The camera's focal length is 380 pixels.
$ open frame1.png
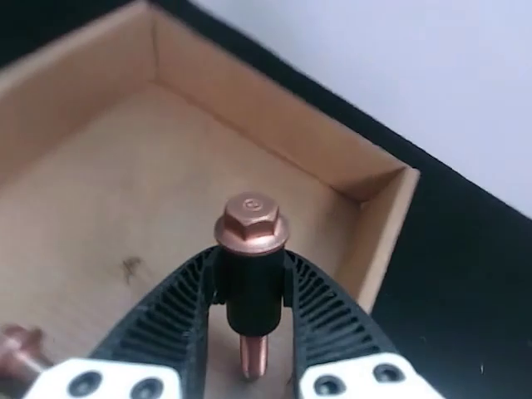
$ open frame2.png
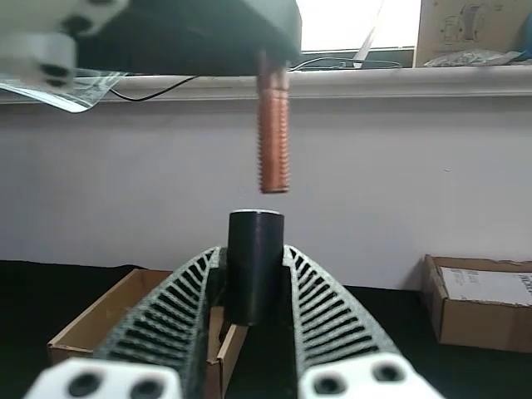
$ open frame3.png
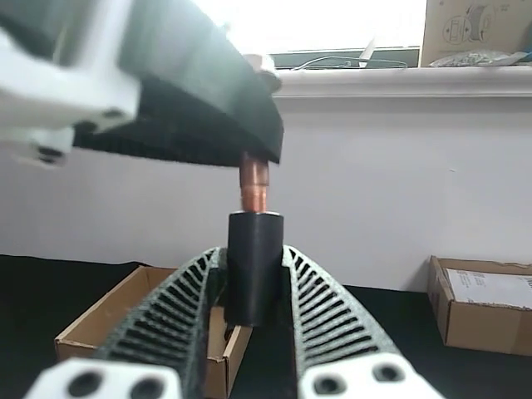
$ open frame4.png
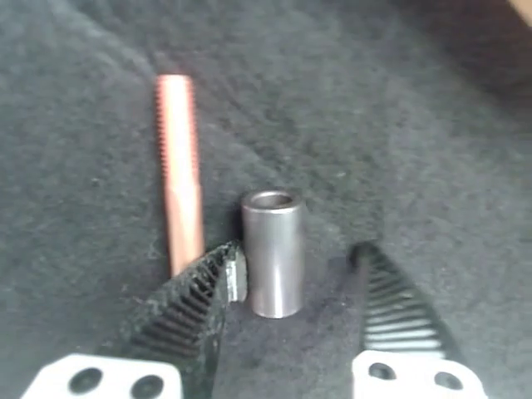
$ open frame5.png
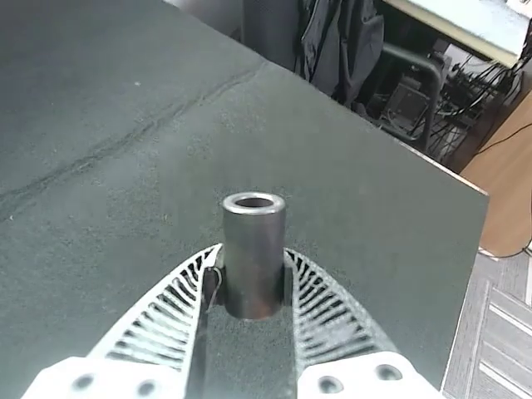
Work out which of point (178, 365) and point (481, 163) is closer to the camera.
point (178, 365)
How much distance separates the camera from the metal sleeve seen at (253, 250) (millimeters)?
117
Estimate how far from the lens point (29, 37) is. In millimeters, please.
398
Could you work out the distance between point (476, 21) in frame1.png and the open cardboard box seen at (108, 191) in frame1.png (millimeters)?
211
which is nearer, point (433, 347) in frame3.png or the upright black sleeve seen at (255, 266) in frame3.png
upright black sleeve seen at (255, 266) in frame3.png
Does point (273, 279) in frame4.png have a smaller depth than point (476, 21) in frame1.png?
Yes.
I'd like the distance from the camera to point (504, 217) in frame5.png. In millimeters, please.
1117
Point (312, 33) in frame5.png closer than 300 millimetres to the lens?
No.
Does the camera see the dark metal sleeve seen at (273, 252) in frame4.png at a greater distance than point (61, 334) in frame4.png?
No.
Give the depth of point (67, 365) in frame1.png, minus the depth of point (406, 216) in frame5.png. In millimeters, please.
-285
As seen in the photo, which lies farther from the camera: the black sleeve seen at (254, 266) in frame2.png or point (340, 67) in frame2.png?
point (340, 67) in frame2.png
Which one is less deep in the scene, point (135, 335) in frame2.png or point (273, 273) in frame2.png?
point (135, 335) in frame2.png
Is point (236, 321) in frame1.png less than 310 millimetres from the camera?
Yes.
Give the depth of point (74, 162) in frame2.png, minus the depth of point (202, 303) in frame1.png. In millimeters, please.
461
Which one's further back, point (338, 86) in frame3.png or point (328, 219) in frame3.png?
point (328, 219) in frame3.png
